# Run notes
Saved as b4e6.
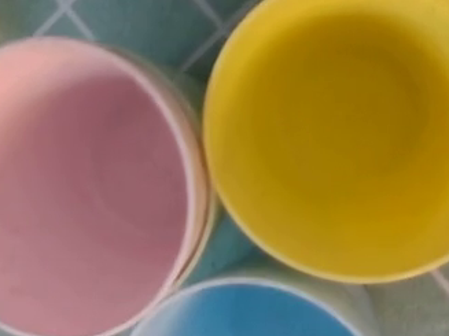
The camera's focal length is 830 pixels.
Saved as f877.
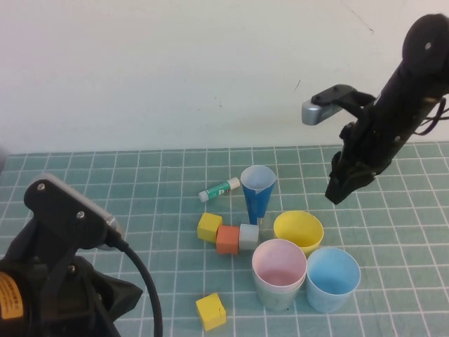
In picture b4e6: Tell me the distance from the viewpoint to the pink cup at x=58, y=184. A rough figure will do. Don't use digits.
Twenty-seven centimetres.
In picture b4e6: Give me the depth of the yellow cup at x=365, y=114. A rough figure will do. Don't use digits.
Twenty-eight centimetres.
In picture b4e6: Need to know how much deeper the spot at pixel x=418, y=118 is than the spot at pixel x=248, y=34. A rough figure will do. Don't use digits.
Five centimetres.
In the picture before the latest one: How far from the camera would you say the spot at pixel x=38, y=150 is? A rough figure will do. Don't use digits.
Twenty-six centimetres.
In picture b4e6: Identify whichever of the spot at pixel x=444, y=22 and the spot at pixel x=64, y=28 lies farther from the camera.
The spot at pixel x=64, y=28.
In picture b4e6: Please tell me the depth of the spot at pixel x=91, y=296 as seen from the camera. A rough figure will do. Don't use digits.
Twenty-three centimetres.
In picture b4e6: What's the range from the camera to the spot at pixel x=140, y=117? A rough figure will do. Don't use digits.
Twenty-nine centimetres.
